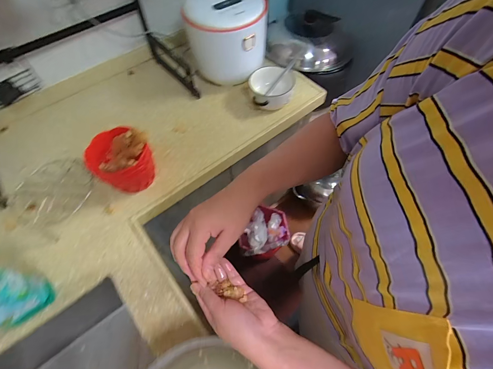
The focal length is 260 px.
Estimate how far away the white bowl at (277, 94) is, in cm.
84.5
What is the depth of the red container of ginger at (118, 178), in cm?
67.3
